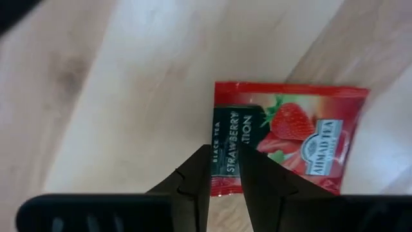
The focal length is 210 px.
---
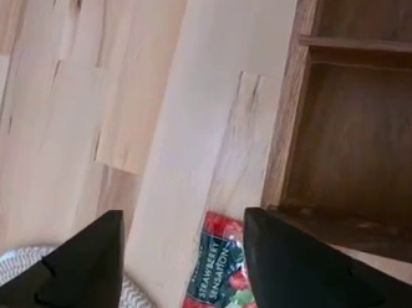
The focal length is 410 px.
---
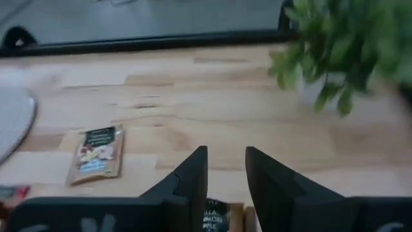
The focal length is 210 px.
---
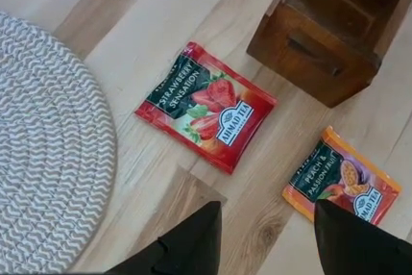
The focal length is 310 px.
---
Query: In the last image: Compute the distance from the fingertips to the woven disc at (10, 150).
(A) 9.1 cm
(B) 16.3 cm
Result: B
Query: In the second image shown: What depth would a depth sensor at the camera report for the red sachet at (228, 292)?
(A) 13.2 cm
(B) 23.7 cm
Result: B
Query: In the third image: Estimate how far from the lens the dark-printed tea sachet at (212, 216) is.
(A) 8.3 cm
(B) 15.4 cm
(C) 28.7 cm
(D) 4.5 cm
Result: B
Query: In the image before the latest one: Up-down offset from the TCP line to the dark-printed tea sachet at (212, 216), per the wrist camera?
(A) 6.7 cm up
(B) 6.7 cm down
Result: B
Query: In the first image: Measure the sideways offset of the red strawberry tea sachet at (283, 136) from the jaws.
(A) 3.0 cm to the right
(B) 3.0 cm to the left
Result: A
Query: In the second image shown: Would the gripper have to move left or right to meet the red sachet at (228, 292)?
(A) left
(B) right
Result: B
